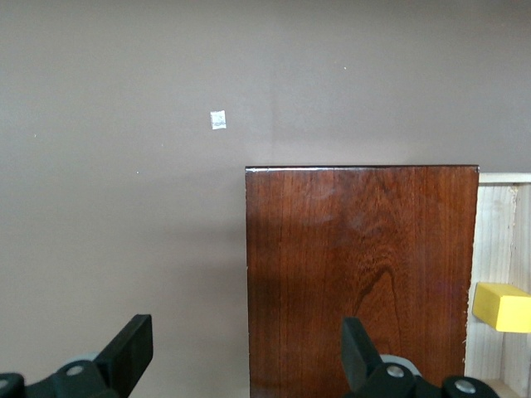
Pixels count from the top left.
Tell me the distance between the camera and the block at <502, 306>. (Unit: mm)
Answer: 410 mm
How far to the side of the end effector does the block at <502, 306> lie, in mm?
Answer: right by 311 mm
